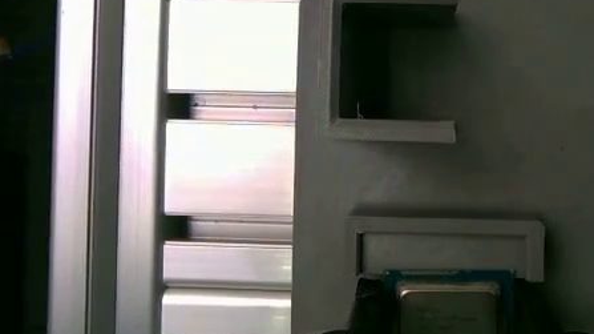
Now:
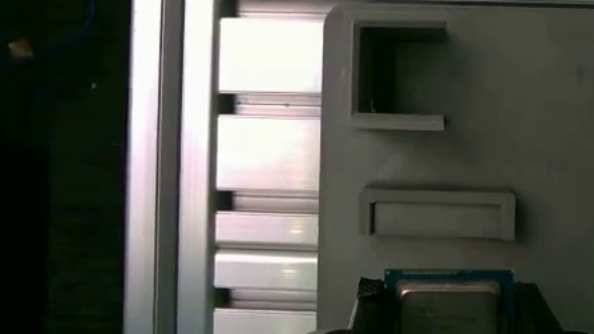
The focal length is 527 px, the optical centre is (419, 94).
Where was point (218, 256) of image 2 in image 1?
[166, 297]
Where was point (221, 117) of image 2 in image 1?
[170, 123]
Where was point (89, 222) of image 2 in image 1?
hidden
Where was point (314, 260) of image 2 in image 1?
[287, 302]
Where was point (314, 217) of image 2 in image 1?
[288, 249]
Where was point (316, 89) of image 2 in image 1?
[292, 88]
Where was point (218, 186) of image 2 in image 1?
[167, 210]
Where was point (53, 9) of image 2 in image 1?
[32, 5]
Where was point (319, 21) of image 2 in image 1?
[294, 2]
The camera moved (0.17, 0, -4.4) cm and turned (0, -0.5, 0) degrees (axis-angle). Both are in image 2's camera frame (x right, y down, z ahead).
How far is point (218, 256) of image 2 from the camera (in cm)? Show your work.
Match in image 1: (166, 297)
Lens distortion: small
Corrected for the turn = (166, 297) rotated by (0, 0.5, 0) degrees = (172, 296)
Shift in x = 172 - 218 = -46 px
Pixels from centre = 172 - 419 = -247 px
Depth = (focal length * move right - pixels from centre * move ahead) / shift = (527 * 0.17 - (-247) * (-4.4)) / (-46) = (89.59 - 1086.8) / (-46) = -997.21 / (-46) = 21.7 cm
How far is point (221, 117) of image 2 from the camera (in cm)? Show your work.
Match in image 1: (170, 123)
Lens distortion: small
Corrected for the turn = (170, 123) rotated by (0, 0.5, 0) degrees = (176, 123)
Shift in x = 176 - 221 = -45 px
Pixels from centre = 176 - 419 = -243 px
Depth = (focal length * move right - pixels from centre * move ahead) / shift = (527 * 0.17 - (-243) * (-4.4)) / (-45) = (89.59 - 1069.2) / (-45) = -979.61 / (-45) = 21.8 cm
